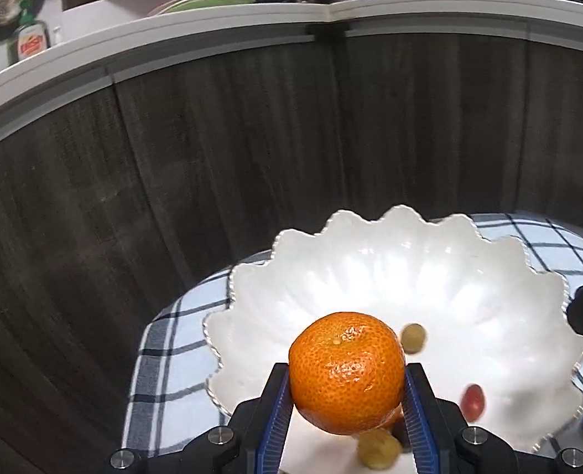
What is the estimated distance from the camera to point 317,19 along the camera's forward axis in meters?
0.555

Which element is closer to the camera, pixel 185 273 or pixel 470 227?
pixel 470 227

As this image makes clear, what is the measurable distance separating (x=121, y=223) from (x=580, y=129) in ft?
2.257

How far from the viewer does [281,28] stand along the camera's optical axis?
20.81 inches

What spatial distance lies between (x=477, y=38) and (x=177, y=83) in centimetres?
46.2

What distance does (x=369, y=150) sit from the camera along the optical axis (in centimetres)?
69.0

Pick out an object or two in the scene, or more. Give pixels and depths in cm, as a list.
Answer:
- large mandarin (347, 372): 9.7 cm
- white scalloped bowl (462, 268): 29.9 cm
- dark wood panel wall (405, 130): 60.6 cm

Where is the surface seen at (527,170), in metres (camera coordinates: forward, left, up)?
(0.468, -0.392, 0.129)

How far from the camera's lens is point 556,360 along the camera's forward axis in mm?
173

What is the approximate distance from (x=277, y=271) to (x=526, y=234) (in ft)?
1.052

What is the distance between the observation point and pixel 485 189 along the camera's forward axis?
1.783ft

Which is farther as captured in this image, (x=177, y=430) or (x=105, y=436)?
(x=105, y=436)

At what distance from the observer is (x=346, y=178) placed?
77.1 centimetres

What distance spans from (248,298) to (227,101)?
34.8 cm

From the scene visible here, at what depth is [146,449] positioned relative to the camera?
21.7cm

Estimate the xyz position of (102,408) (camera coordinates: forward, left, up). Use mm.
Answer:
(423, 310, -249)

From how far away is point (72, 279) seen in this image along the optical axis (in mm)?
377

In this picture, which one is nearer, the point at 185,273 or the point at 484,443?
the point at 484,443
